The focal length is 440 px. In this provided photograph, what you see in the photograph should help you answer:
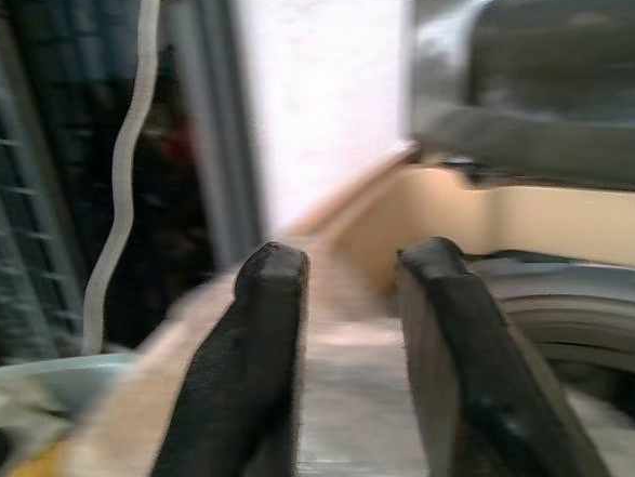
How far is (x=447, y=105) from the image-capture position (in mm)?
409

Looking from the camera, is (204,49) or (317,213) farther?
(204,49)

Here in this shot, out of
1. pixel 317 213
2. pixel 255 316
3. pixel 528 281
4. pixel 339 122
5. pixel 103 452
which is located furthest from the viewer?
pixel 339 122

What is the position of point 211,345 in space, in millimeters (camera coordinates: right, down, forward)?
(-15, 15, 64)

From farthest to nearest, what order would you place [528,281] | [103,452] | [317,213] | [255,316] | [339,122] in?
[339,122], [528,281], [317,213], [103,452], [255,316]

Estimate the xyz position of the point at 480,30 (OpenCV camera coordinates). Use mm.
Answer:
(142, -181, 377)

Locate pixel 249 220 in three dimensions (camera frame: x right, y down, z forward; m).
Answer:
(-0.123, -0.033, 0.785)

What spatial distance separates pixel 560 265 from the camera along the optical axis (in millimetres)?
429

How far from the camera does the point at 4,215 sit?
48.86 inches

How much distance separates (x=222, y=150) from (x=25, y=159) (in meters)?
0.812

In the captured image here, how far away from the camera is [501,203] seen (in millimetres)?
416

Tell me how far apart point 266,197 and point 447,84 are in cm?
45.3

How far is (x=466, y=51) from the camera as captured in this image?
0.386m

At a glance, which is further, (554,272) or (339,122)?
(339,122)

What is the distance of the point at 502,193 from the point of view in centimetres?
41.1

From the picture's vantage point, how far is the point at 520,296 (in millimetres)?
446

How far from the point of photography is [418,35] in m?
0.402

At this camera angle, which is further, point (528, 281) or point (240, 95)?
point (240, 95)

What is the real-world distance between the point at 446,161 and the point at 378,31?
0.810 feet

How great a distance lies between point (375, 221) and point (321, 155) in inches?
14.36

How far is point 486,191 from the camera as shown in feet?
1.355

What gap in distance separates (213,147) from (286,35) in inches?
8.54

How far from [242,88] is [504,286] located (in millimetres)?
494
